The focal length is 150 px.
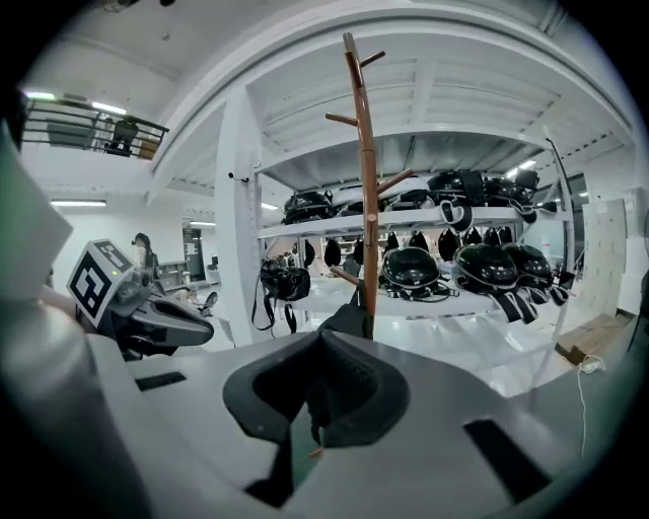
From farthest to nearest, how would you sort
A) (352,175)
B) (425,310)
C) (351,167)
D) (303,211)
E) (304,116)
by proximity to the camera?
(304,116)
(352,175)
(351,167)
(303,211)
(425,310)

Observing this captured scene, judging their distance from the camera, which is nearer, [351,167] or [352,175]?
[351,167]

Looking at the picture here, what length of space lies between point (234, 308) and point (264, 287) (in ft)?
0.818

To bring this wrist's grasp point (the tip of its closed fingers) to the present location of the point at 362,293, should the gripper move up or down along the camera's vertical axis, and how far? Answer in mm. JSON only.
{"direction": "down", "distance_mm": 31}

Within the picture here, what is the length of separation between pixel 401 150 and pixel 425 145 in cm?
14.9

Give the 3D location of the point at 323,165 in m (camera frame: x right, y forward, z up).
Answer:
(-0.005, 0.929, 0.614)

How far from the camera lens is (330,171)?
3.411 feet

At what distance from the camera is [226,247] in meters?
0.867

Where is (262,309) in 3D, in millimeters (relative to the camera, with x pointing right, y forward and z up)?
(-404, 925, -333)

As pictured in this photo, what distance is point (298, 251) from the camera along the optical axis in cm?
145.4

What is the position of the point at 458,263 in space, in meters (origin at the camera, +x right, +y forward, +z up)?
(0.830, 0.773, -0.030)

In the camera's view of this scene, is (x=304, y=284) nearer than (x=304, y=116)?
Yes

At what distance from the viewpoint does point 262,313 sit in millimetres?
920

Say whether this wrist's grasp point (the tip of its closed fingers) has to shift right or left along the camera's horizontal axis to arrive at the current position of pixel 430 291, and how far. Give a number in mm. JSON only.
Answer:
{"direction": "right", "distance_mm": 523}

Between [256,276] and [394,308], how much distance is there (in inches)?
32.79

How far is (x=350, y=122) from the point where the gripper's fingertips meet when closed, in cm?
44.4

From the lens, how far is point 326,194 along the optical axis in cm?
132.5

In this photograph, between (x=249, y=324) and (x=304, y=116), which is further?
(x=304, y=116)

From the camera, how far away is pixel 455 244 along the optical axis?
1.016 metres

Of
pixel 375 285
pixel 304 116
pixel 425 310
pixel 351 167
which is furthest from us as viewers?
pixel 304 116

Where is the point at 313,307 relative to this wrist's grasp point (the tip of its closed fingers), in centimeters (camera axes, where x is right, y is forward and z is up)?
(-5.1, 69.2, -21.2)

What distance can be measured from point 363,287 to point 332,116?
0.436 meters

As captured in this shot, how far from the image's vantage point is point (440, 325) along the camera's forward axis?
1.000m

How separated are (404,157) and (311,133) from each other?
1.527m

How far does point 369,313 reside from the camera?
1.162 feet

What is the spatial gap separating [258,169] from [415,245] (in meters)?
1.285

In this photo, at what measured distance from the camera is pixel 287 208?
865mm
